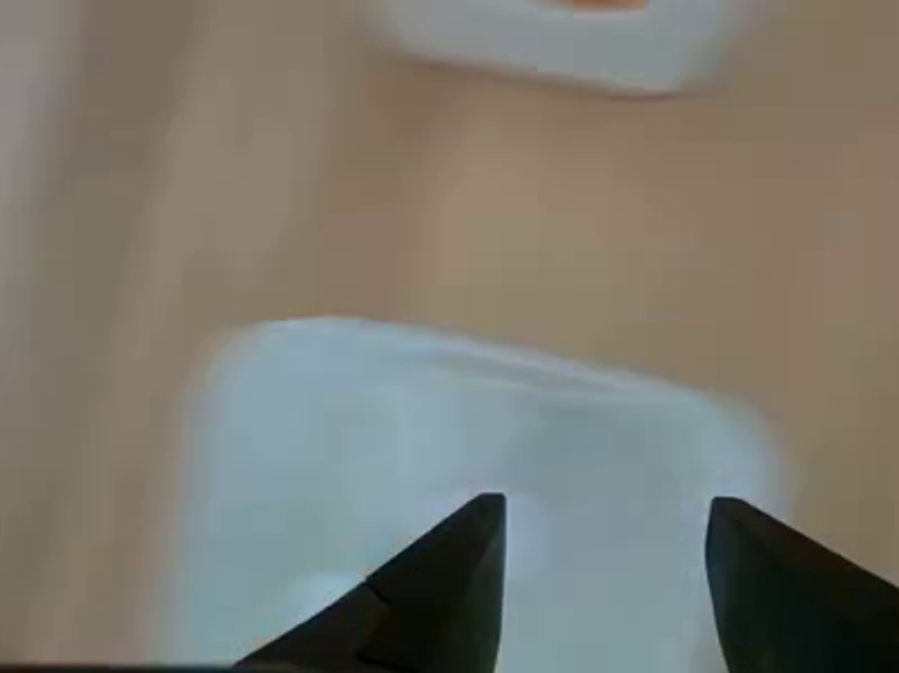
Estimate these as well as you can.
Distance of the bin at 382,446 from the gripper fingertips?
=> 15.4cm
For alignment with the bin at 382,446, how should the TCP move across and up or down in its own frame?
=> left 6.6cm and down 4.2cm
